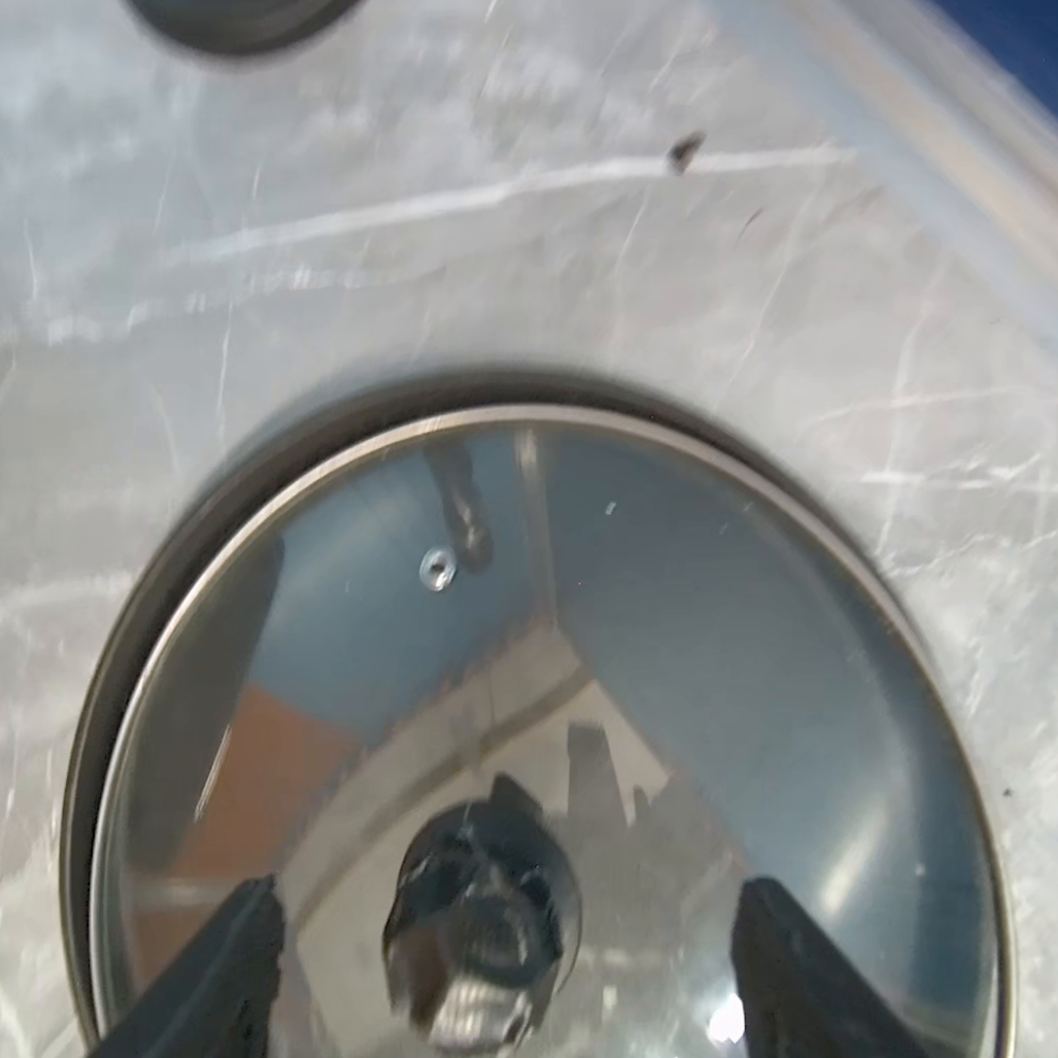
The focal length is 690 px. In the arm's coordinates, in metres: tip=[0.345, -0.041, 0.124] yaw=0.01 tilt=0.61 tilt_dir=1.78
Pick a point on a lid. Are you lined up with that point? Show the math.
Lid: pixel (532, 686)
Going straight down, the gripper lands at: (563, 763)
Error right in the picture ≈ -0.009 m
Error up in the picture ≈ 0.020 m
Picture right, in the arm's axes = (cos(yaw), sin(yaw)) = (cos(0.01), sin(0.01)) = (1.000, 0.010)
Picture up, in the arm's axes = (-sin(yaw), cos(yaw)) = (-0.010, 1.000)
Move = error right × picture right + error up × picture up = -0.009 × (1.000, 0.010) + 0.020 × (-0.010, 1.000) = (-0.009, 0.020) m
Target = tip + move = (0.345, -0.041) + (-0.009, 0.020) = (0.336, -0.021) m
Distance to move = √((-0.009)² + 0.020²) = 0.022 m
Lined up (within 0.02 m)? 0.022 ≥ 0.02, so no
